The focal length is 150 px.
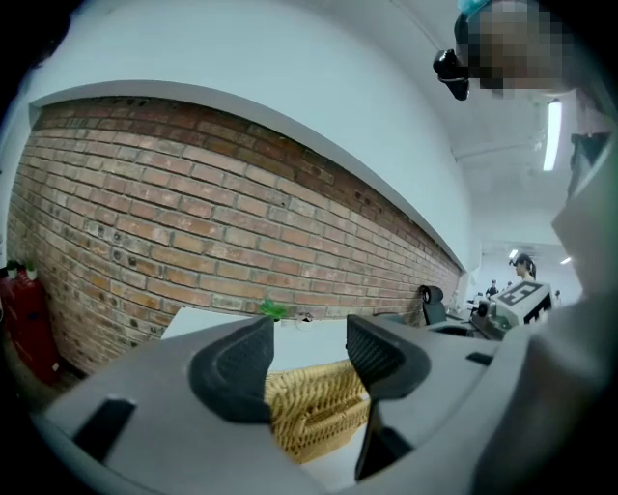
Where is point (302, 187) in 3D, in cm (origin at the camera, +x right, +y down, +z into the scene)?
(-2.5, -23.4, 54.8)

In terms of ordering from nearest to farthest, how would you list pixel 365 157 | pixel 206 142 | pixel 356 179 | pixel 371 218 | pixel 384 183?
pixel 206 142 → pixel 365 157 → pixel 384 183 → pixel 356 179 → pixel 371 218

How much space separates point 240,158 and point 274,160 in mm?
123

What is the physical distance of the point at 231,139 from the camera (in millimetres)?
413

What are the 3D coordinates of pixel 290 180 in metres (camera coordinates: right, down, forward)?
(-0.071, -0.252, 0.523)

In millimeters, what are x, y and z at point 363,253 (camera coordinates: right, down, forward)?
(277, 36, 716)

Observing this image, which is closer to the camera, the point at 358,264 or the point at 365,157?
the point at 365,157

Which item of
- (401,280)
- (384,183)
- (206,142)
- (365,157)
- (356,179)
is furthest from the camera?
(401,280)

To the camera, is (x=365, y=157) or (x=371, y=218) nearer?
(x=365, y=157)

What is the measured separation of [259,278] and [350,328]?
0.46 m

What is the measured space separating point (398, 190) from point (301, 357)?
774 millimetres

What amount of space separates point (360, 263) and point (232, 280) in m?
0.58

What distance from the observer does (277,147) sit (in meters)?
0.49

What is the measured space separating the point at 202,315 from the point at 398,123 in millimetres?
1294

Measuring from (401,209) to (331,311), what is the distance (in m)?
0.70

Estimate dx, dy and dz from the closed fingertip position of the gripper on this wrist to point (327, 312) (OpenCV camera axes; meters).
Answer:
(0.079, 0.253, 0.531)

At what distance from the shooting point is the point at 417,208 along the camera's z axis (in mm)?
711

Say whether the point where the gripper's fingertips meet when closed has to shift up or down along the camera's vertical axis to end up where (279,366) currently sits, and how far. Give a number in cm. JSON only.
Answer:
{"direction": "down", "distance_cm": 23.9}

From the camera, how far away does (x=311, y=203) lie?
56.9 cm

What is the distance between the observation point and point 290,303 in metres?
0.56

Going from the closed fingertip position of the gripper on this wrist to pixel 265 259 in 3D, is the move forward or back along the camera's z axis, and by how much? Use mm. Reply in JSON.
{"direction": "forward", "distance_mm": 394}

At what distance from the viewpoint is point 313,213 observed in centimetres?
57.6

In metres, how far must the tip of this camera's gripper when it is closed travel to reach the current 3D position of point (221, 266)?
0.45

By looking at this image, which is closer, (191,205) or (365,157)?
(191,205)

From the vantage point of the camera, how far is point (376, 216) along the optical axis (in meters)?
0.74

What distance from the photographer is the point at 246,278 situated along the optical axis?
1.571 ft

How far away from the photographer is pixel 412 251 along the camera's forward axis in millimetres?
960
